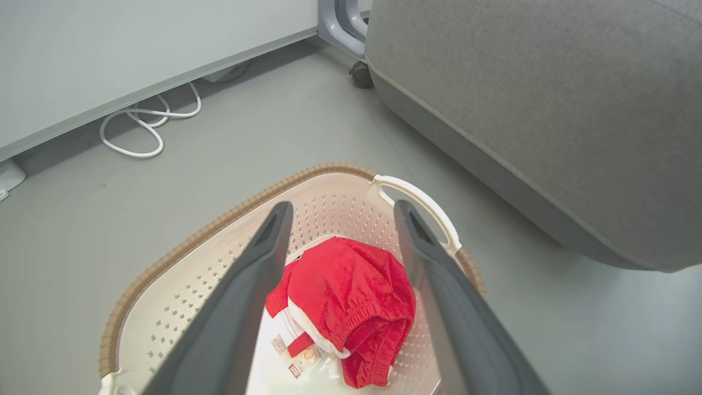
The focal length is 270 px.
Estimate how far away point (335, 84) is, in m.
0.647
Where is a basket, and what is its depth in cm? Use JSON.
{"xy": [337, 196], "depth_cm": 33.2}
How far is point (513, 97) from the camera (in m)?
0.320
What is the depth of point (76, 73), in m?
0.382
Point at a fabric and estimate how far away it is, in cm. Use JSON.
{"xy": [544, 84], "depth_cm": 28.7}
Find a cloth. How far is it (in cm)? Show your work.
Position in the image: (344, 291)
Edge pixels: (300, 257), (400, 347)
Size in the image = √((400 − 300)² + (347 − 257)²) = 135 px
Real size ≈ 15.4 cm
Distance = focal length × real size ÷ size in the image = 270 × 15.4 ÷ 135 = 30.8 cm
